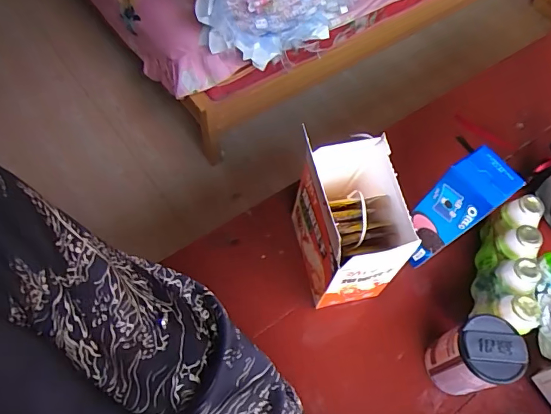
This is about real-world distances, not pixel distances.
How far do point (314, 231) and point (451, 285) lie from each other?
208 millimetres

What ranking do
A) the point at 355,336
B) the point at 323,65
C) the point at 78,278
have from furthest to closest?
the point at 323,65 > the point at 355,336 > the point at 78,278

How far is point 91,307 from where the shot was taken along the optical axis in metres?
0.251

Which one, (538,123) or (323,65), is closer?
(538,123)

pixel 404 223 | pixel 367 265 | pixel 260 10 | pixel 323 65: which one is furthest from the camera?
pixel 323 65

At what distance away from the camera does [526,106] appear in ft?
2.385

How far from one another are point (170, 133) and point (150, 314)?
1513mm

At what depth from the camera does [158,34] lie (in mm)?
1367

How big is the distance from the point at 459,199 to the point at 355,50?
143.1 cm

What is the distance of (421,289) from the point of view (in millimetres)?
548

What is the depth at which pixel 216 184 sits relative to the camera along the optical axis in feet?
5.385

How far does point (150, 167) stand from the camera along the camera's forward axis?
5.594 ft

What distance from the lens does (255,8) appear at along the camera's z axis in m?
1.157

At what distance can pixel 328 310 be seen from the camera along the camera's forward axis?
1.730ft

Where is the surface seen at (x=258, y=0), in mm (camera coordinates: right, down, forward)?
(-45, -542, 1131)

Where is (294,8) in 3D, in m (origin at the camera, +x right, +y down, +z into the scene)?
(0.054, -0.559, 1.211)

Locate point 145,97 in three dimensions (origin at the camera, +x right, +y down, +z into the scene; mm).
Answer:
(-556, -467, 1840)

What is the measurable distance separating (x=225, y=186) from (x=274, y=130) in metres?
0.296

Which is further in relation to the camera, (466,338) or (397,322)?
(397,322)

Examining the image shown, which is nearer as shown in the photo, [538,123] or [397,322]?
[397,322]

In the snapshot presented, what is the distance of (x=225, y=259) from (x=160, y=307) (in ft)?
0.860

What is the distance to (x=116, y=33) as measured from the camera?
1742 millimetres

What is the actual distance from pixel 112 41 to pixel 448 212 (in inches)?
69.78
